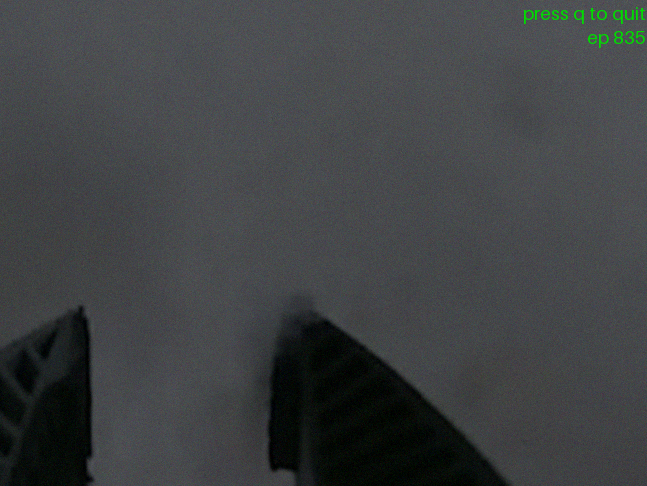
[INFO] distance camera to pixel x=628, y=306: 0.172 m
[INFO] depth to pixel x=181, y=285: 0.163 m
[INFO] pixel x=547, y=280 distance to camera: 0.171 m
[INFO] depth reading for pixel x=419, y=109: 0.171 m
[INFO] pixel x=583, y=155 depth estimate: 0.173 m
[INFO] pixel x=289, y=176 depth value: 0.167 m
